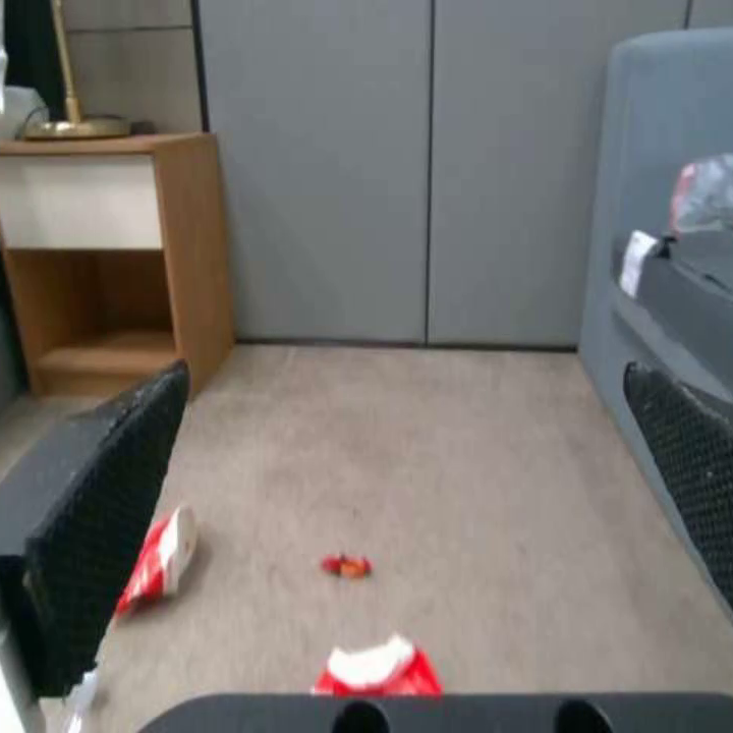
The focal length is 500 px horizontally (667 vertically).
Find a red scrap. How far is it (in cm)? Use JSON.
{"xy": [346, 564], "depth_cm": 74.3}
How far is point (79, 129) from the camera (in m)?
1.06
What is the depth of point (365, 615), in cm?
67.8
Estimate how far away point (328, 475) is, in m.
0.94
